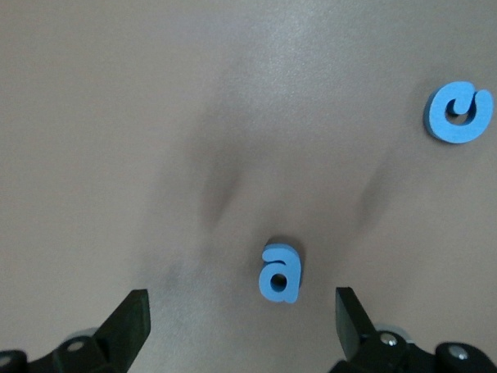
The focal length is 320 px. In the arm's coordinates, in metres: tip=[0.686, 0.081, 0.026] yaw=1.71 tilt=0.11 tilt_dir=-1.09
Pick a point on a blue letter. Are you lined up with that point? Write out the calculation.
Blue letter: at (279, 280)
Spot straight below the gripper: (250, 268)
Gap right in the picture ~ 0.017 m
Gap up in the picture ~ -0.007 m
Picture right, in the arm's axes = (cos(yaw), sin(yaw)) = (cos(1.71), sin(1.71)) = (-0.139, 0.990)
Picture up, in the arm's axes = (-sin(yaw), cos(yaw)) = (-0.990, -0.139)
Move = gap right * picture right + gap up * picture up = 0.017 * (-0.139, 0.990) + (-0.007) * (-0.990, -0.139) = (0.005, 0.018) m
Goal = tip + move = (0.686, 0.081) + (0.005, 0.018) = (0.691, 0.099) m
Distance to move = sqrt(0.005**2 + 0.018**2) = 0.019 m
Lined up (within 0.02 m)? 0.019 < 0.02, so yes
